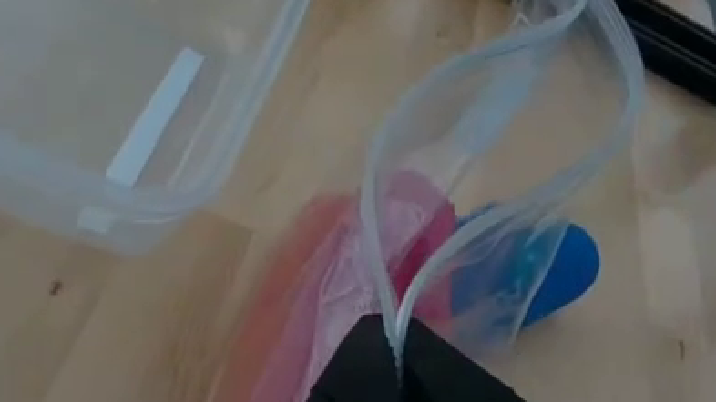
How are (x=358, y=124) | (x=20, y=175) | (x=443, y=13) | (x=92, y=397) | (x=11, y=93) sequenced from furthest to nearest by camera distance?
(x=443, y=13), (x=358, y=124), (x=11, y=93), (x=92, y=397), (x=20, y=175)

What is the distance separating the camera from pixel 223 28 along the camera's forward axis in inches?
12.80

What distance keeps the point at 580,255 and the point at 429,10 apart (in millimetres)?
215

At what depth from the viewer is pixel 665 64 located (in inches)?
19.08

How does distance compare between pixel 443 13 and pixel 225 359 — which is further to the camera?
pixel 443 13

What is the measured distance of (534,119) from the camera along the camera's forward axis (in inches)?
15.45

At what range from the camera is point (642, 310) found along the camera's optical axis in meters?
0.325

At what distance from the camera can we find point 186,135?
0.275 metres

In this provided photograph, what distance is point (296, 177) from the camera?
0.285m

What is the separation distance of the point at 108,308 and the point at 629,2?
1.537ft

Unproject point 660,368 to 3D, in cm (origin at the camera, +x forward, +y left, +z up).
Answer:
(30.4, -15.7, -8.8)

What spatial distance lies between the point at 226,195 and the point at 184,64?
0.080 metres

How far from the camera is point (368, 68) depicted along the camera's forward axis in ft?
1.162

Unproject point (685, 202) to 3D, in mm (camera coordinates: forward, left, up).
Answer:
(401, -220, -2)

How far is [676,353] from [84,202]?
30.2 centimetres

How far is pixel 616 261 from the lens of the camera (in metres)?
0.340

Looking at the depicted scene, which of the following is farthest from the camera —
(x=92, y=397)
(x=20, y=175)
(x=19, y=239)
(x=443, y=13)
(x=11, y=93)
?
(x=443, y=13)

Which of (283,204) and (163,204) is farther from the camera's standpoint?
(283,204)

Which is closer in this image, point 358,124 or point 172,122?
point 172,122

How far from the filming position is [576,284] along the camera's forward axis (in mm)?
274

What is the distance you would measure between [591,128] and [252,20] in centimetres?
23.4

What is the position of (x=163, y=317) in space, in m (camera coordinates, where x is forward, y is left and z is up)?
(0.221, 0.075, -0.045)
